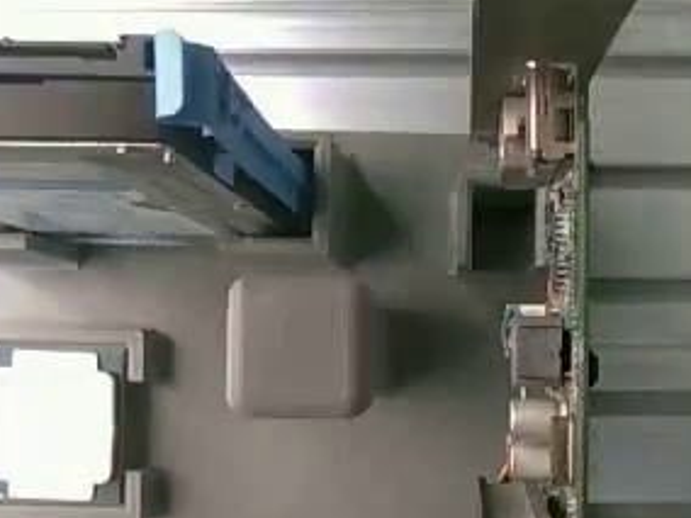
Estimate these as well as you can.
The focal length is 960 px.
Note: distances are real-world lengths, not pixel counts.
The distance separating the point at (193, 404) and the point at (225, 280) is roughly 45 millimetres.
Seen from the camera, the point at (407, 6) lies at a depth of 352 millimetres.
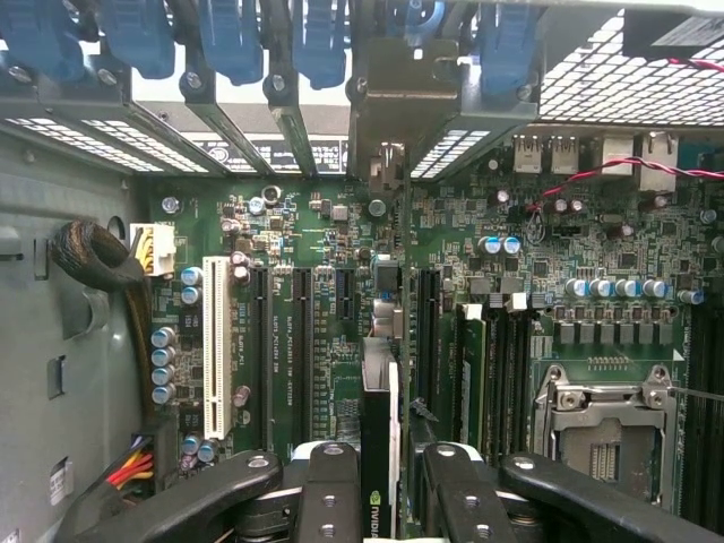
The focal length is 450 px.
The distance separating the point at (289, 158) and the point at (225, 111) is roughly 83 millimetres.
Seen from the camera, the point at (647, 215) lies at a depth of 225 millimetres.
